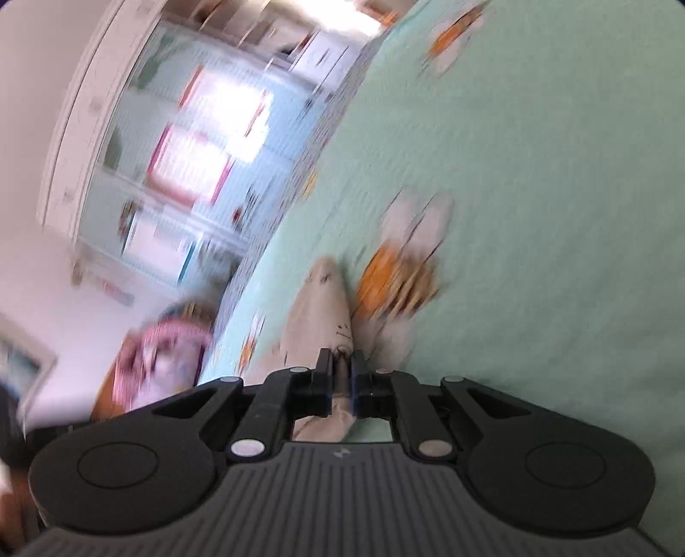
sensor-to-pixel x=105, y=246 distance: 2.20 m
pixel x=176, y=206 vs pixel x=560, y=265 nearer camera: pixel x=560, y=265
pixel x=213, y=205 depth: 2.23 m
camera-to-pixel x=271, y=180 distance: 2.23 m
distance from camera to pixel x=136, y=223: 2.17 m
